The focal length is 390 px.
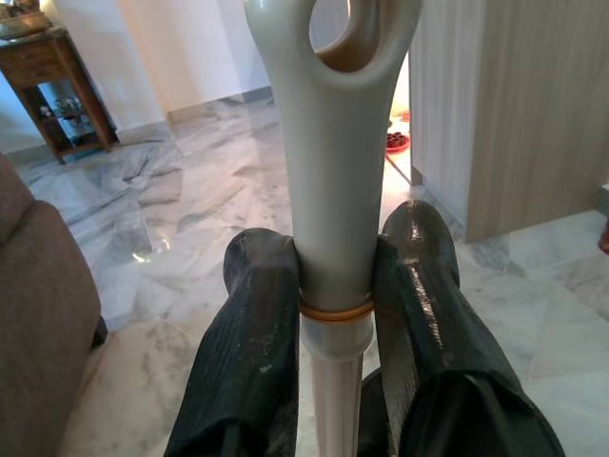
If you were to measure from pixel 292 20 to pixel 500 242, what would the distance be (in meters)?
1.332

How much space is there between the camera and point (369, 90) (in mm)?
68

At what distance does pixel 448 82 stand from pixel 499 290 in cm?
60.1

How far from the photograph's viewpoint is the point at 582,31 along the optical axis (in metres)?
0.925

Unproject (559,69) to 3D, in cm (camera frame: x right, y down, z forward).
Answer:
(62.7, -39.2, 96.7)

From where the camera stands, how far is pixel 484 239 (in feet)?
4.123

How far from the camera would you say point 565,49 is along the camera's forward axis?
942 millimetres

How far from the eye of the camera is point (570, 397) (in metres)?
0.838

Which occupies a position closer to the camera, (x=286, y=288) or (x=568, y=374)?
(x=286, y=288)

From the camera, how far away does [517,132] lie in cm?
105.3

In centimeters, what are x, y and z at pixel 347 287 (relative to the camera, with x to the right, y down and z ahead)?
(1.0, 1.5, 9.3)

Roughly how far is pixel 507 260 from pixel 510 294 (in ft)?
0.468

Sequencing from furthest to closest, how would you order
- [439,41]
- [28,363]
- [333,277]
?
1. [439,41]
2. [28,363]
3. [333,277]

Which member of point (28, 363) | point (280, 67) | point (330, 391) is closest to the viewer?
point (280, 67)

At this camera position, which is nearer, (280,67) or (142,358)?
(280,67)

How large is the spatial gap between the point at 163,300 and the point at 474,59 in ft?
3.859

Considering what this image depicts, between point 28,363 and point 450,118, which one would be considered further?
point 450,118

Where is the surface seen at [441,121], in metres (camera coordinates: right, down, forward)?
(0.409, -0.322, 1.190)

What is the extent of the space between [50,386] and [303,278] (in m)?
0.988

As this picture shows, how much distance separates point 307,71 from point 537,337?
3.598 ft

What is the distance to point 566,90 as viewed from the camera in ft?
3.298

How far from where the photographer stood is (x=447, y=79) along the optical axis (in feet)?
3.550

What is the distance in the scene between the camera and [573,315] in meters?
0.984
